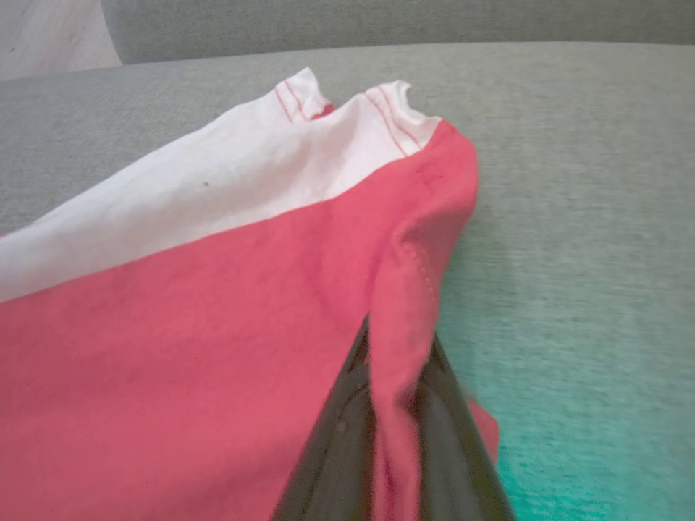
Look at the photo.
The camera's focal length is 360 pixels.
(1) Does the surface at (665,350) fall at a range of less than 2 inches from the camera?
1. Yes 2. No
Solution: 2
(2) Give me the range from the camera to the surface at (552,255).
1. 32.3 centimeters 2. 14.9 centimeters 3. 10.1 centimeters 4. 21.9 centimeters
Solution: 3
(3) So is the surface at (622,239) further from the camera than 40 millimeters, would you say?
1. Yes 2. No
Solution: 1
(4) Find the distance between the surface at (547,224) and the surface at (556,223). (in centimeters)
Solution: 0.3 centimeters
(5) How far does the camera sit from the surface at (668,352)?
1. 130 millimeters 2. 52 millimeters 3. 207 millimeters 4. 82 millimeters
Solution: 4
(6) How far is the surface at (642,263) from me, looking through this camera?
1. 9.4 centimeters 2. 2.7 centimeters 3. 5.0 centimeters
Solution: 1
